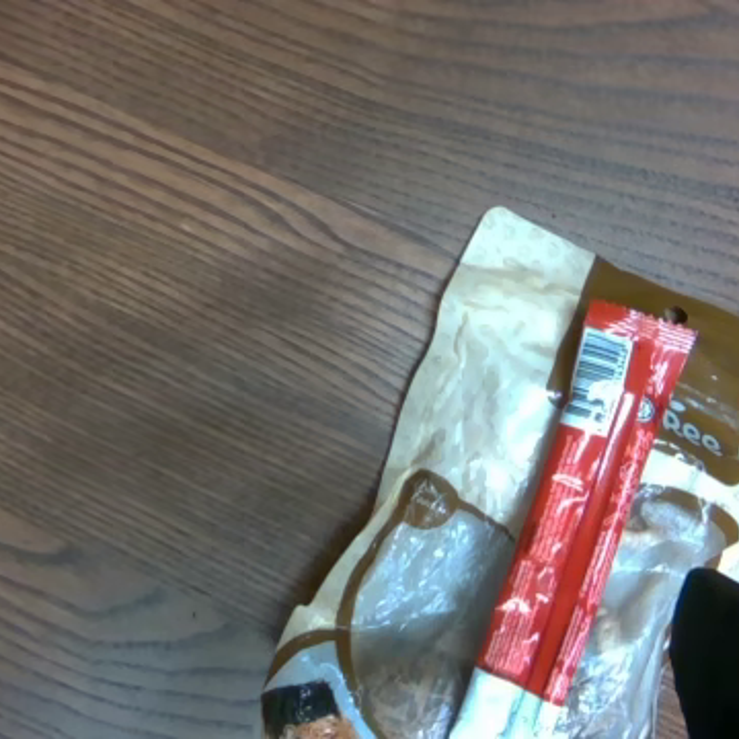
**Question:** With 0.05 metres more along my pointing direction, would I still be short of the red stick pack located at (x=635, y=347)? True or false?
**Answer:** true

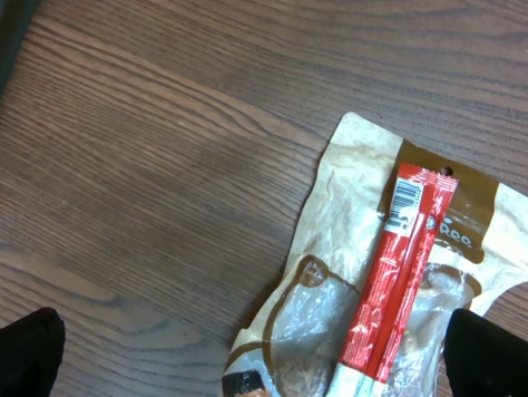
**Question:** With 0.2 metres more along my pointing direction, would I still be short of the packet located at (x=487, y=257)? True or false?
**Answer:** false

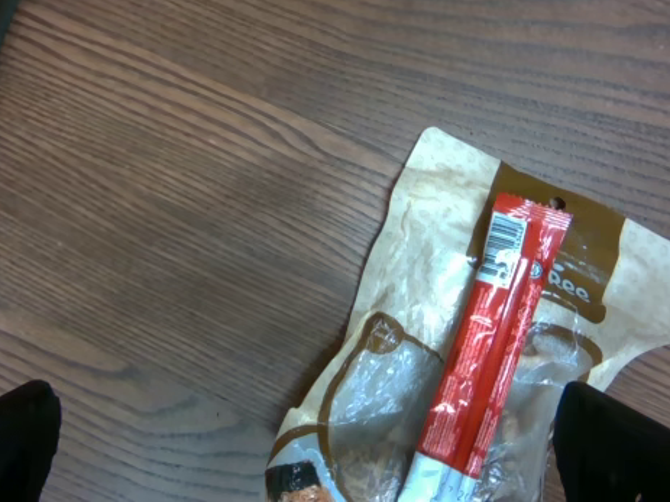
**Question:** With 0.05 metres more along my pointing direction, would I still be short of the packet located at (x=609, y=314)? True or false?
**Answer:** true

